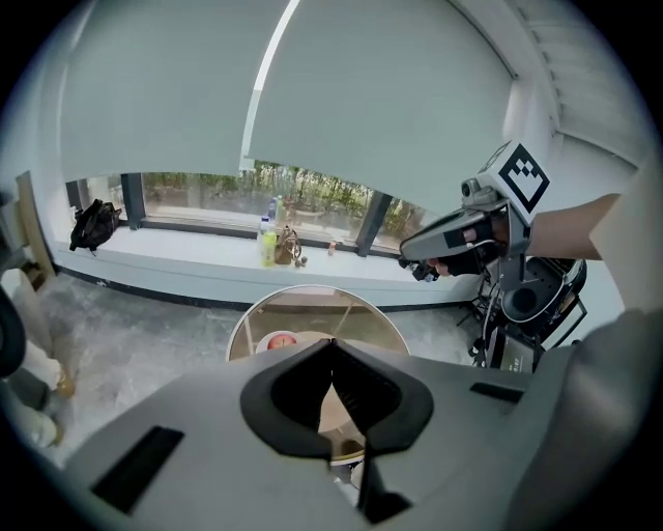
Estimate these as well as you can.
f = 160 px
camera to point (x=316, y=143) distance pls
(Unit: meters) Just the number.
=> 0.710
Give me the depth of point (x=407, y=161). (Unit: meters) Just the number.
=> 0.849
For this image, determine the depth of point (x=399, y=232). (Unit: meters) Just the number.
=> 1.429
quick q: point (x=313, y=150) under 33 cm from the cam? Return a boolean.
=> false
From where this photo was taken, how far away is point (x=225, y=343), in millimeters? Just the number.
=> 811
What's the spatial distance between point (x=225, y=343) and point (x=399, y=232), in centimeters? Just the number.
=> 166.6
